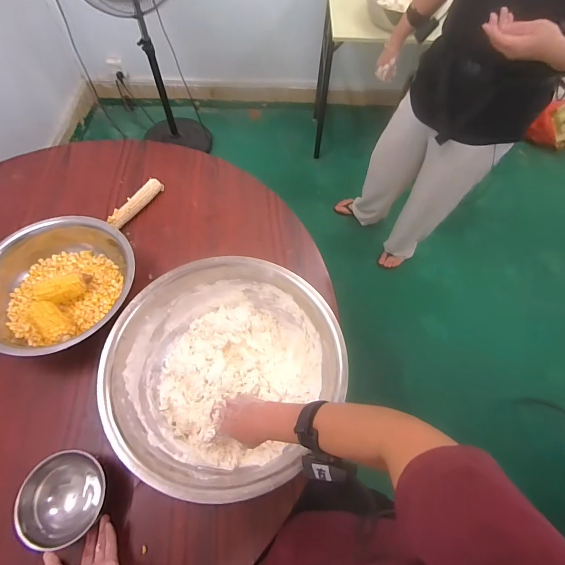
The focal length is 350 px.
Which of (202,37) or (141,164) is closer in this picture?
(141,164)

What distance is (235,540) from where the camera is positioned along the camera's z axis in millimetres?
589

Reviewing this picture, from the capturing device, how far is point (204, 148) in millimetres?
2066

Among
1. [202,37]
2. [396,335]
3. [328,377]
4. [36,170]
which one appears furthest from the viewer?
[202,37]

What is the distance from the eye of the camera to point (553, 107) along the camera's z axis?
6.716ft

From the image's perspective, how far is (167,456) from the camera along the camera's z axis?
0.60 meters

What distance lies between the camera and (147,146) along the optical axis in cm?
105.7

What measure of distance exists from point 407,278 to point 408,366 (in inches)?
16.45

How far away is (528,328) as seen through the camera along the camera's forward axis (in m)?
1.57

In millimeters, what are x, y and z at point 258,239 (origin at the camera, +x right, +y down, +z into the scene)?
(-61, -110, 891)

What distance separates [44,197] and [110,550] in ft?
2.80

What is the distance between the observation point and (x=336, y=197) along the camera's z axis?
192.5 centimetres

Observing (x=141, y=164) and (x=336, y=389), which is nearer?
(x=336, y=389)

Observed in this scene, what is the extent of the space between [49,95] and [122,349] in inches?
71.58

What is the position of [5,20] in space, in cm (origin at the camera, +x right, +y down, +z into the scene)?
(-115.1, -108.7, 144.3)

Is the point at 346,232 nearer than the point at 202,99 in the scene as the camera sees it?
Yes

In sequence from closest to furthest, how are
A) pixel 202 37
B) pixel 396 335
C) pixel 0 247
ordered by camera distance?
pixel 0 247
pixel 396 335
pixel 202 37

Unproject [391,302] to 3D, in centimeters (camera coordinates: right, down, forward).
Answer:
(53.8, 9.8, 171.4)

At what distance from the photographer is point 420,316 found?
64.41 inches

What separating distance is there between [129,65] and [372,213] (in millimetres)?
1712

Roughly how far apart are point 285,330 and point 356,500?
1.107 feet

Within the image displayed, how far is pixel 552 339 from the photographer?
4.992ft

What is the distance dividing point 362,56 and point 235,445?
2112mm
